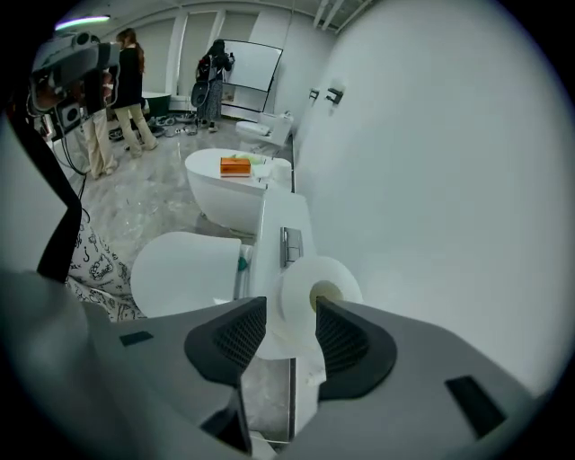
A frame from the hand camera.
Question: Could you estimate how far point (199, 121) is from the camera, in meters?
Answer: 1.961 meters

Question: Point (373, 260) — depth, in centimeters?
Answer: 38.5 centimeters

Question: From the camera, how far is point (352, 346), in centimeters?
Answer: 6.1 centimeters

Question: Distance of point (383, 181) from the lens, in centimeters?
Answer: 39.3 centimeters

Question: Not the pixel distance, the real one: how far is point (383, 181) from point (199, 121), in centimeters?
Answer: 325.9 centimeters

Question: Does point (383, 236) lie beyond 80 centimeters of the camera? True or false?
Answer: false

